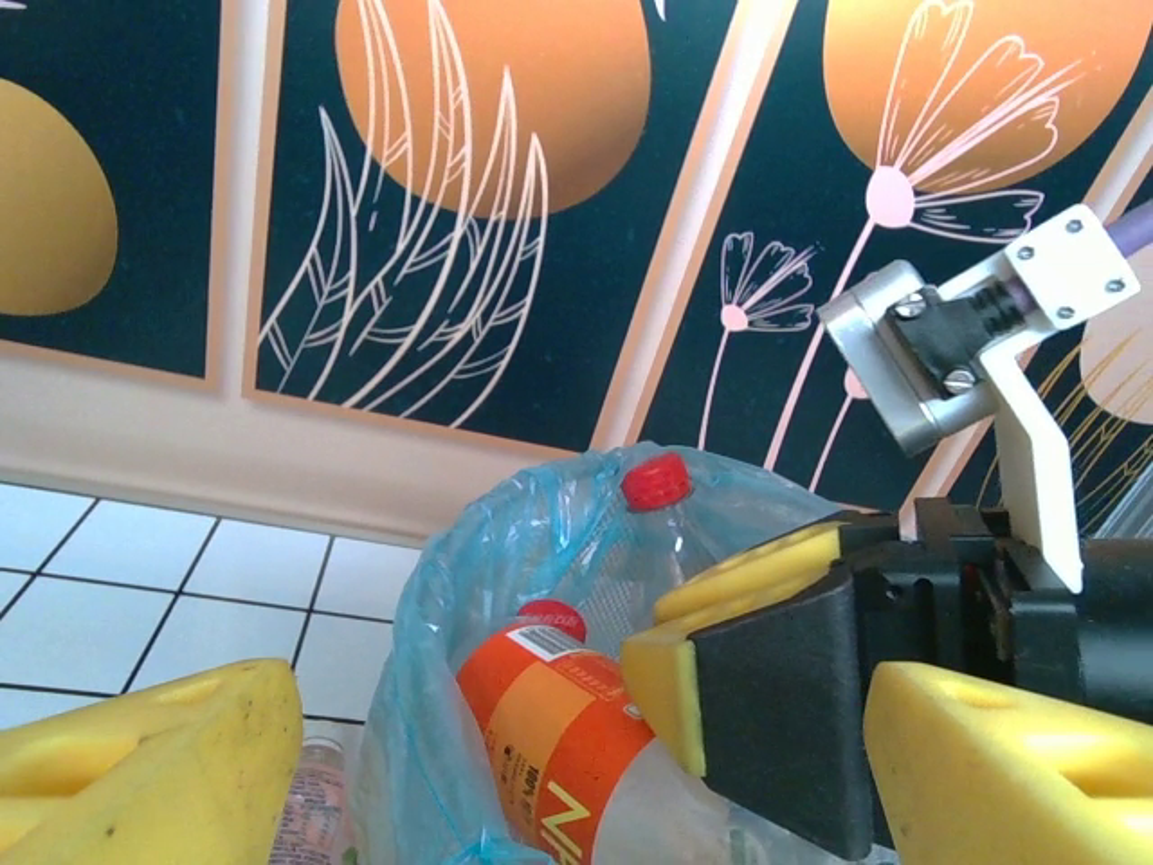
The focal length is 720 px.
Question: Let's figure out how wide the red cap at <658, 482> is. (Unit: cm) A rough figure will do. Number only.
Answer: 3

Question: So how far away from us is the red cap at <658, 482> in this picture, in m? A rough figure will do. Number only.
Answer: 0.31

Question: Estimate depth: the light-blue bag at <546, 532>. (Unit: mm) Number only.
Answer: 309

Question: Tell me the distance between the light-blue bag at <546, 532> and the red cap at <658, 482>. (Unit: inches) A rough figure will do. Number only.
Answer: 2

